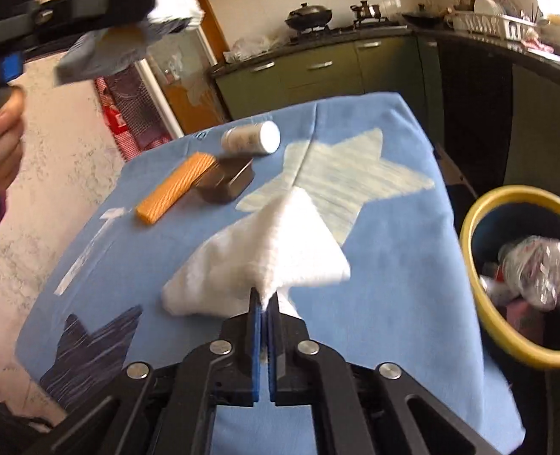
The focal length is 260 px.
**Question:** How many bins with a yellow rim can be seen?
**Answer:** Just one.

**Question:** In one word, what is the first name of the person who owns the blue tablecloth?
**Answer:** I can't tell; a photo doesn't show who owns the tablecloth.

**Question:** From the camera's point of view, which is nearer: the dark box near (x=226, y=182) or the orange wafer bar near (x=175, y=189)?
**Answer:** dark box

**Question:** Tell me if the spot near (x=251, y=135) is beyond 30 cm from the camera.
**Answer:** Yes

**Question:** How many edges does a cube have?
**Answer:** Twelve edges

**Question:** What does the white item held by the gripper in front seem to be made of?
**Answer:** Cloth or soft paper

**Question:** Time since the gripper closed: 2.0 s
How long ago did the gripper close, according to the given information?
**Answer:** The gripper closed 2.0 s ago.

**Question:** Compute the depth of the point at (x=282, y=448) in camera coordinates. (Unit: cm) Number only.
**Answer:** 11.0

